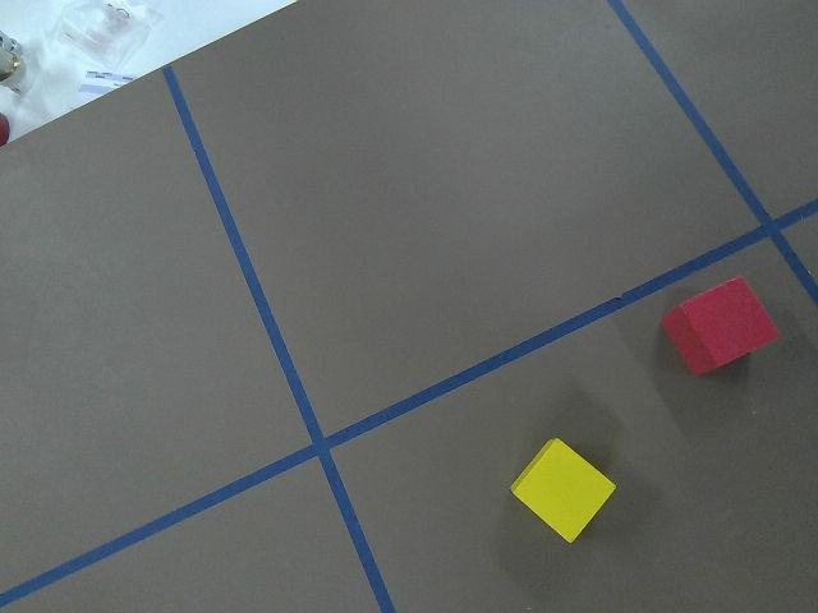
What's the actual width across the yellow block at 557,485?
[a] 17.9 inches
[b] 4.2 inches
[c] 2.0 inches
[d] 8.7 inches
Answer:
c
For this image, determine the depth of the yellow block at 557,485.
[a] 25.8 inches
[b] 15.8 inches
Answer:
b
